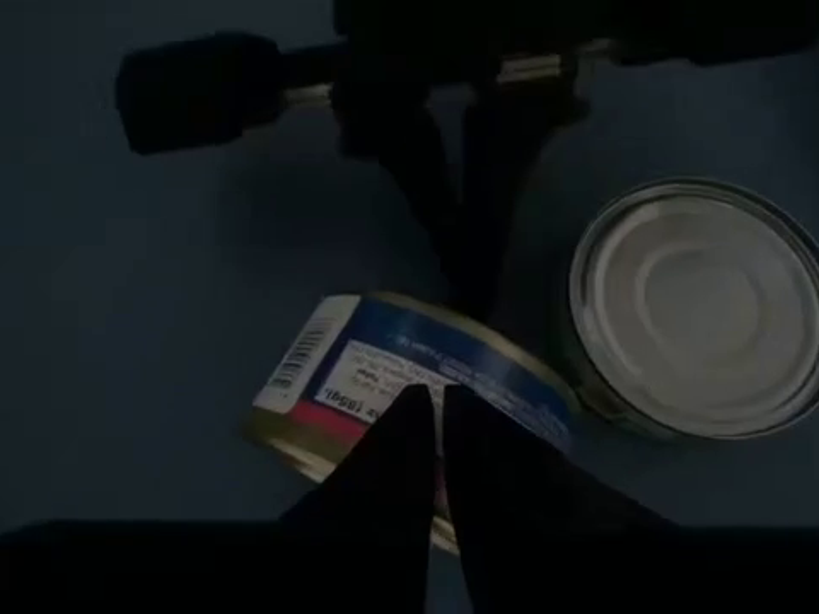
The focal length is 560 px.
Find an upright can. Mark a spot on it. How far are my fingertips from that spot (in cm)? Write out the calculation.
Where the fingertips would meet: at (435, 404), depth ≈ 10.9 cm
Upright can: at (707, 307), depth ≈ 17.4 cm
Forward = object depth − fingertip depth = 17.4 − 10.9 = 6.5 cm
Right of the fingertips ≈ 9.3 cm
Down from the fingertips ≈ -1.9 cm
Straight-line distance = √(forward² + right² + down²) = √(6.5² + 9.3² + (-1.9)²) = 11.5 cm
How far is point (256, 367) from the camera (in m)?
0.203
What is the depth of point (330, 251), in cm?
21.6
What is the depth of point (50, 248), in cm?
21.9
